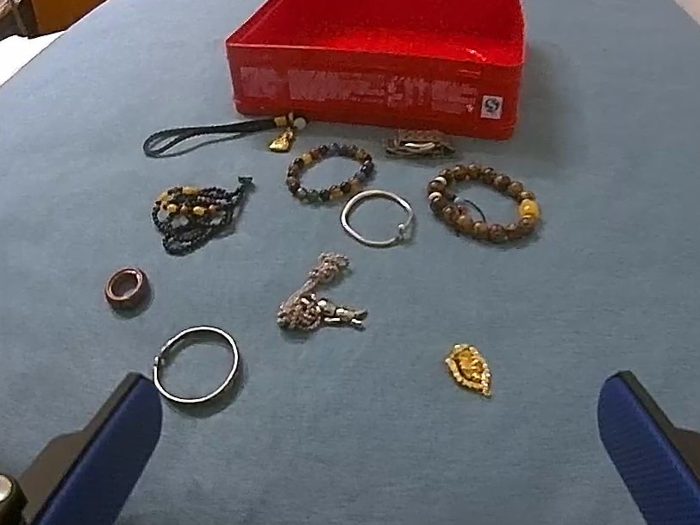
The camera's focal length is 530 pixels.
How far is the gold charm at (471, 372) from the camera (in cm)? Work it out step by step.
True size ≈ 3.2 cm
Edges: (452, 347), (488, 395)
Size in the image = √((488 - 452)² + (395 - 347)²) = 60 px
Distance from the camera = focal length × true size / size in the image = 530 × 3.2 / 60 = 28.3 cm
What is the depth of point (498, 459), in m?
0.231
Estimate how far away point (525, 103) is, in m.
0.460
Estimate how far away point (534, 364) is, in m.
0.268
